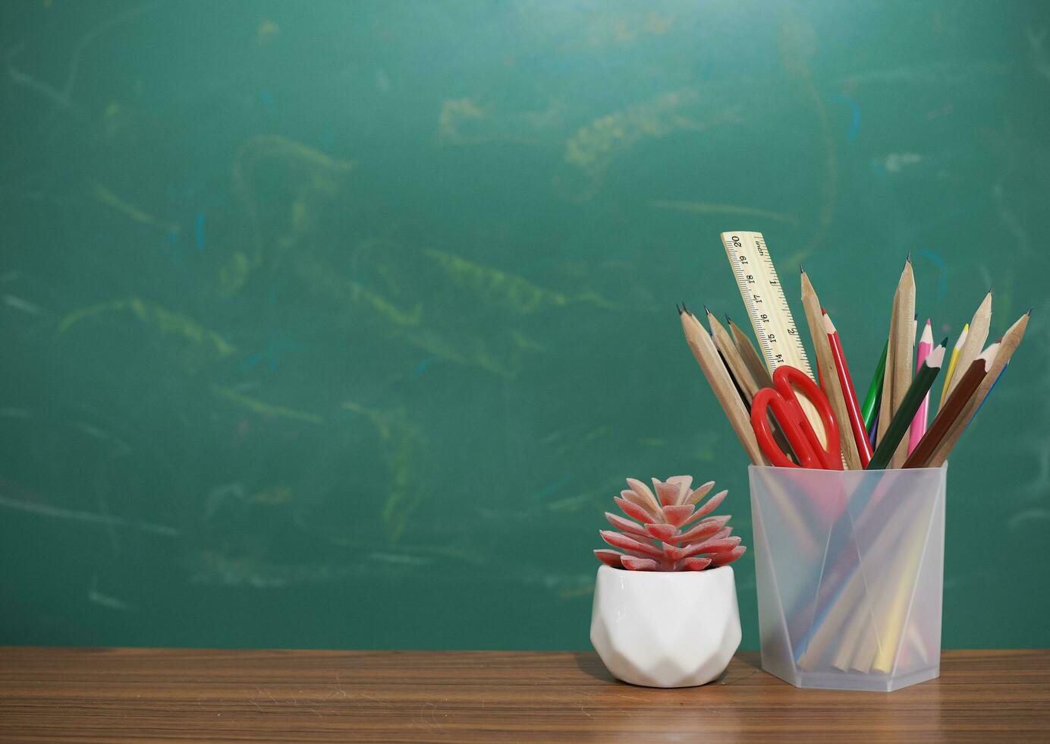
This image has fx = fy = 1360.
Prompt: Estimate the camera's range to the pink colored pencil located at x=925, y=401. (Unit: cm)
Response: Around 64.8 cm.

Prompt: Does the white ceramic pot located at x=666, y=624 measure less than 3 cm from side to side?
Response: No.

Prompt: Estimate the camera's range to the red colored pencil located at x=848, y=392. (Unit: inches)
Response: Around 25.8 in.

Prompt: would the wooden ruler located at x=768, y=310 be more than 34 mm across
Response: No.

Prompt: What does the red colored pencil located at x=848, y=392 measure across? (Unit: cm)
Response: Around 0.6 cm.

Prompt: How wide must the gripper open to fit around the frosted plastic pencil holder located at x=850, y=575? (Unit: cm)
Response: Around 8.6 cm.

